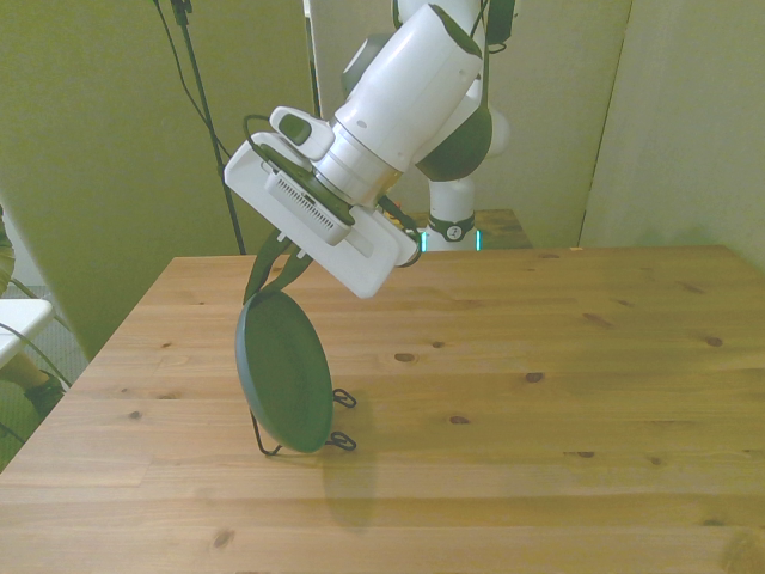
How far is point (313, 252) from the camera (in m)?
0.475
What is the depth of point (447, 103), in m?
0.408
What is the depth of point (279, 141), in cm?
44.2
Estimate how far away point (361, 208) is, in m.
0.453
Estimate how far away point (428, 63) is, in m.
0.385
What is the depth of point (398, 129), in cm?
41.0
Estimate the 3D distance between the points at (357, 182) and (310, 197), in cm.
6.2
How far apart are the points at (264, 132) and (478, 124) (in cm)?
22.7
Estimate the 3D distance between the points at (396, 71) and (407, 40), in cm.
2.7
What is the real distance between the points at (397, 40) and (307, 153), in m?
0.125
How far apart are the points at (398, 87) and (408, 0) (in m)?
0.301
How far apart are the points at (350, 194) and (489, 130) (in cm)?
18.8
